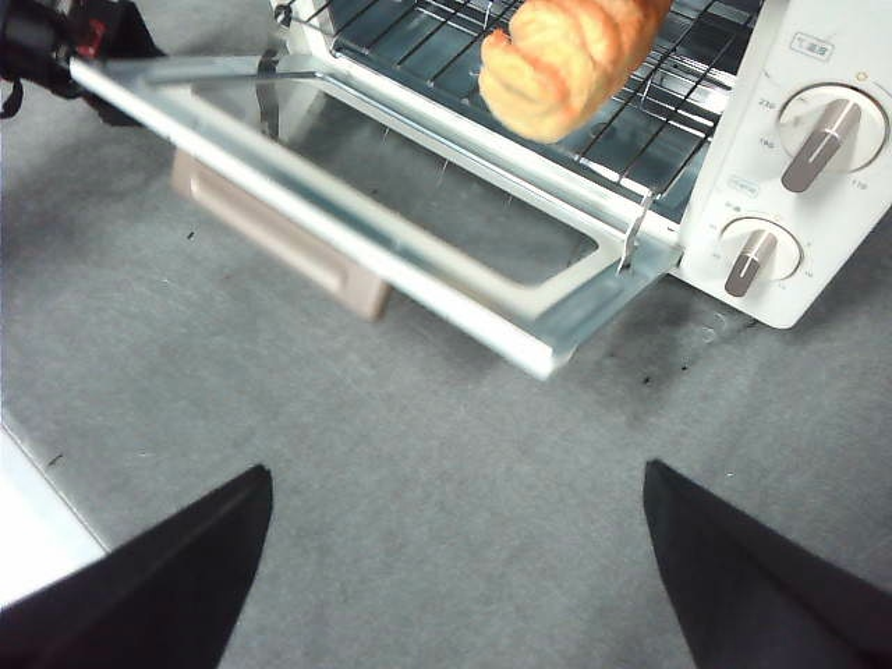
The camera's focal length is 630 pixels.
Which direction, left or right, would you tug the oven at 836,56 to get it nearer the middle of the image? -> Left
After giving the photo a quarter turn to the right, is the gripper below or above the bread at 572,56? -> Above
